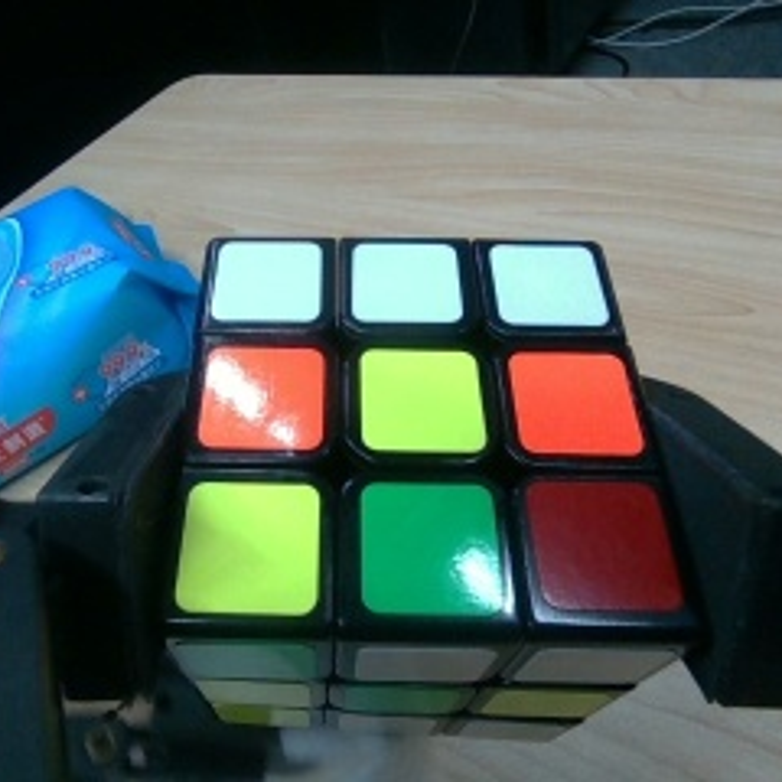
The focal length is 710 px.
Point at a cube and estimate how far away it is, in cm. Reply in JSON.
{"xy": [408, 441], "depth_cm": 9.0}
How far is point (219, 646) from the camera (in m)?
0.080
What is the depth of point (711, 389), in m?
0.249
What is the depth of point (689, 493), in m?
0.082
